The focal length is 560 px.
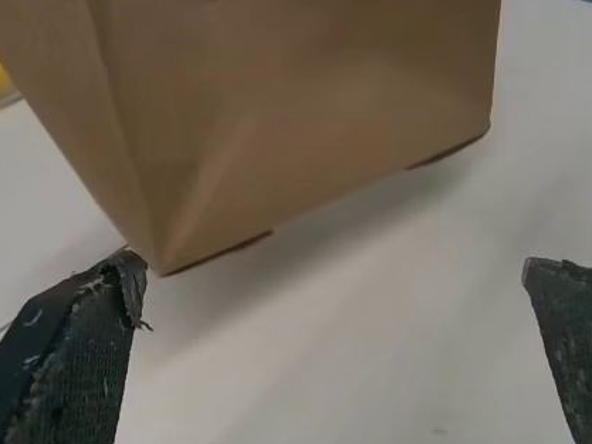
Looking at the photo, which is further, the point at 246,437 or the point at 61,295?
the point at 246,437

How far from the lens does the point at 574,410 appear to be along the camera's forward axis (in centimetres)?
8.6

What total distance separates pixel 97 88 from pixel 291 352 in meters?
0.169

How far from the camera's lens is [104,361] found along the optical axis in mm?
82

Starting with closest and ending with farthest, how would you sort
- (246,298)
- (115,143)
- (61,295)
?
(61,295), (115,143), (246,298)

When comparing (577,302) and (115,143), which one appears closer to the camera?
(577,302)

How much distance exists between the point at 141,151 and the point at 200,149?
24 mm

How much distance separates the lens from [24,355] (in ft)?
0.215

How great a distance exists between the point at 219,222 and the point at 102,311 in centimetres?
16.8

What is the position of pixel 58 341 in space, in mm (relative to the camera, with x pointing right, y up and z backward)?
(-29, -15, -68)

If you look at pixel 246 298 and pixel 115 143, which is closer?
pixel 115 143

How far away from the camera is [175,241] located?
0.245 meters

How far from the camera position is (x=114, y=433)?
0.277 ft

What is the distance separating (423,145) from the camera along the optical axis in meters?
0.303

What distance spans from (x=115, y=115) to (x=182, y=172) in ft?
0.117

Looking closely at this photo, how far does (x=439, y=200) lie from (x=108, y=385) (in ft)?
1.062

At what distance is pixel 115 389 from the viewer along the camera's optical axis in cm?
8.6

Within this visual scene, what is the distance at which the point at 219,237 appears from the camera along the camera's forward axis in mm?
254

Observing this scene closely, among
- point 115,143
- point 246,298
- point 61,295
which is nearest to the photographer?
point 61,295

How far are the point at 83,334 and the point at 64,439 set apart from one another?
1.3 cm

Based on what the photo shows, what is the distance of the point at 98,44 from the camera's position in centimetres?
19.3

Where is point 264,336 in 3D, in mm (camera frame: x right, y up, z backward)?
(-17, -64, -309)

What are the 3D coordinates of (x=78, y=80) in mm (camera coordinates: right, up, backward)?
(-79, 52, -202)
